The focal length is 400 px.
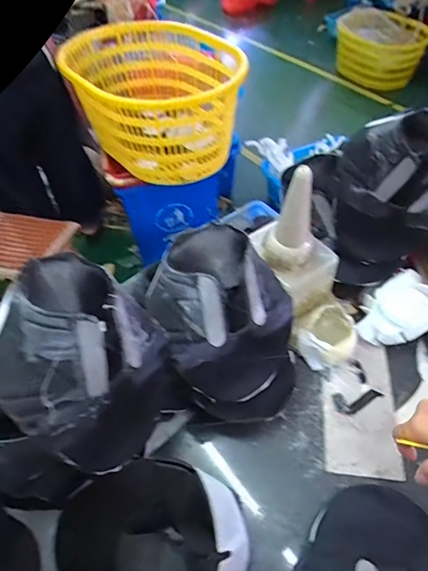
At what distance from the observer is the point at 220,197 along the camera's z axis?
75.07 inches

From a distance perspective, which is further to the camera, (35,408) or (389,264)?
(389,264)

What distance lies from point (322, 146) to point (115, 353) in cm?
180.4

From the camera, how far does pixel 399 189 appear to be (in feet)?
1.685

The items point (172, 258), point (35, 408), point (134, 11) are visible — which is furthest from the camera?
point (134, 11)

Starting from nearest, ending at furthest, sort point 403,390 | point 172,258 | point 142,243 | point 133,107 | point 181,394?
point 172,258 < point 181,394 < point 403,390 < point 133,107 < point 142,243

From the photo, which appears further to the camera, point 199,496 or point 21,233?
point 21,233

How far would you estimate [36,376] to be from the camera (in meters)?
0.336

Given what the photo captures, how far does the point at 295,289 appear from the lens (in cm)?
54.9

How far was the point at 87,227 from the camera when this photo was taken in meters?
1.776

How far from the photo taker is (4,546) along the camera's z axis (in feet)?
1.452

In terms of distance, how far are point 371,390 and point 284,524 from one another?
0.682 feet

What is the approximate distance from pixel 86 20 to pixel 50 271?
1586mm

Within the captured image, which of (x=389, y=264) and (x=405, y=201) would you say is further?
(x=389, y=264)

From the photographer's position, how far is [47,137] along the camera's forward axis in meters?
1.480

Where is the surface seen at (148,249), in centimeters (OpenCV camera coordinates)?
(-25.3, -14.1, 153.8)

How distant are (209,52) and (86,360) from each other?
133.7cm

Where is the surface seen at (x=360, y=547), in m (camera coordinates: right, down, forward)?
(0.155, 0.275, 0.417)

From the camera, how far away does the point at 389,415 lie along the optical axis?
0.530 metres

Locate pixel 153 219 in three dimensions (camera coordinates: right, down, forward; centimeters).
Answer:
(-22.4, -24.4, 146.9)

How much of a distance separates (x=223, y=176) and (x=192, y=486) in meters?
1.619

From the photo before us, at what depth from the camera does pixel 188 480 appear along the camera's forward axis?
41.1 cm

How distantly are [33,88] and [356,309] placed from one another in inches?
51.15
